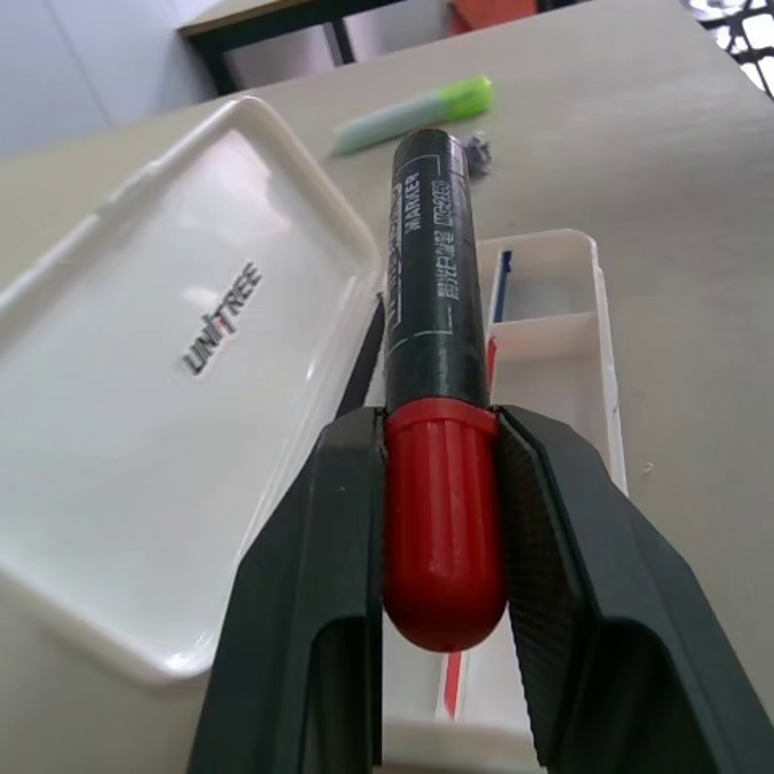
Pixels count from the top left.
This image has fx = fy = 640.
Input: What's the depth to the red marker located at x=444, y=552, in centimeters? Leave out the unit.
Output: 7.8
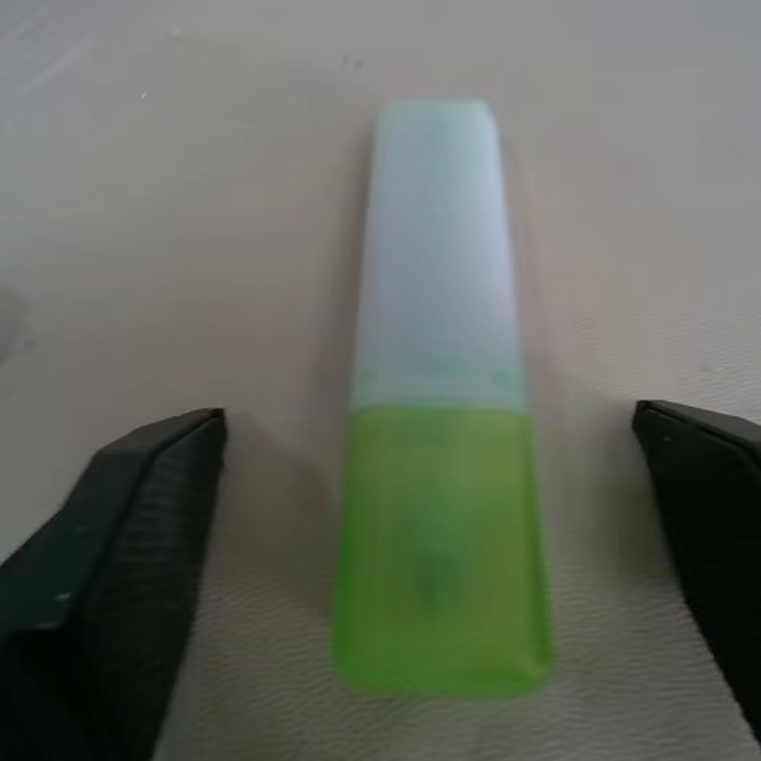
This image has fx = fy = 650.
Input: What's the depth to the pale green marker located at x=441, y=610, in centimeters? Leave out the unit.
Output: 7.2
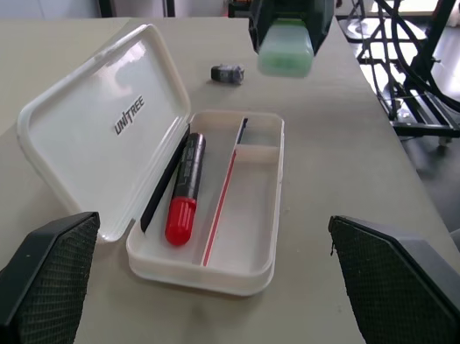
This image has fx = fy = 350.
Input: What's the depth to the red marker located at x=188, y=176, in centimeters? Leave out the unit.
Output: 25.9
